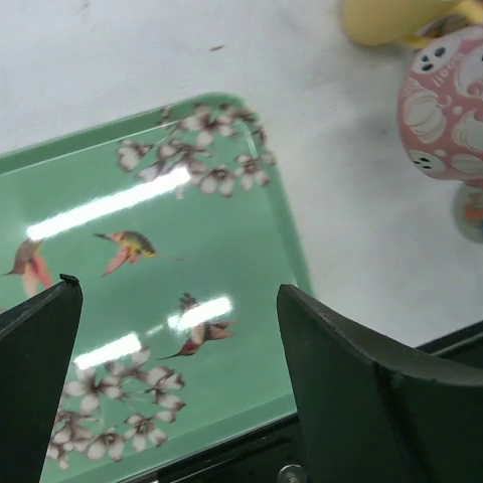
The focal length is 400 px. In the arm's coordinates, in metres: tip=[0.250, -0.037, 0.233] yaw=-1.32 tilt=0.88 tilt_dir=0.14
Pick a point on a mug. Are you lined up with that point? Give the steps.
Mug: pixel (457, 93)
Going straight down, the gripper lands at: (158, 260)
Offset right in the picture ≈ 0.152 m
Offset up in the picture ≈ 0.099 m
Picture right, in the arm's axes = (cos(yaw), sin(yaw)) = (cos(-1.32), sin(-1.32)) = (0.248, -0.969)
Picture up, in the arm's axes = (-sin(yaw), cos(yaw)) = (0.969, 0.248)
Move = offset right · picture right + offset up · picture up = 0.152 · (0.248, -0.969) + 0.099 · (0.969, 0.248) = (0.134, -0.123) m
Target = tip + move = (0.250, -0.037) + (0.134, -0.123) = (0.384, -0.160) m
Distance to move = √(0.134² + (-0.123)²) = 0.182 m
Lined up (within 0.02 m)? 0.182 ≥ 0.02, so no
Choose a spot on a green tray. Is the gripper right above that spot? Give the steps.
Green tray: pixel (164, 198)
Going straight down, the gripper lands at: (158, 260)
Offset right in the picture ≈ 0.005 m
Offset up in the picture ≈ 0.057 m
Picture right, in the arm's axes = (cos(yaw), sin(yaw)) = (cos(-1.32), sin(-1.32)) = (0.248, -0.969)
Picture up, in the arm's axes = (-sin(yaw), cos(yaw)) = (0.969, 0.248)
Move = offset right · picture right + offset up · picture up = 0.005 · (0.248, -0.969) + 0.057 · (0.969, 0.248) = (0.056, 0.009) m
Target = tip + move = (0.250, -0.037) + (0.056, 0.009) = (0.306, -0.028) m
Distance to move = √(0.056² + 0.009²) = 0.057 m
Lined up (within 0.02 m)? 0.057 ≥ 0.02, so no
